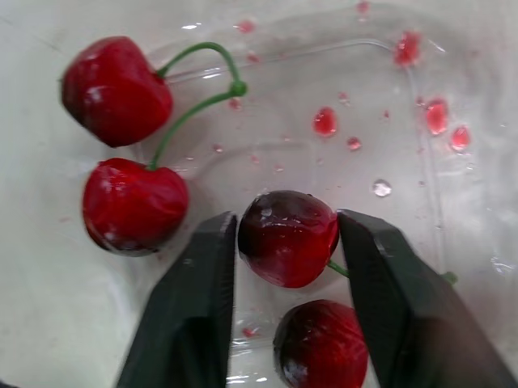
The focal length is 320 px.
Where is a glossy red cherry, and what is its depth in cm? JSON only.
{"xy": [114, 93], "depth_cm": 9.2}
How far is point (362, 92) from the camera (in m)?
0.109
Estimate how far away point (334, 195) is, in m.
0.112
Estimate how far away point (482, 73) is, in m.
0.106
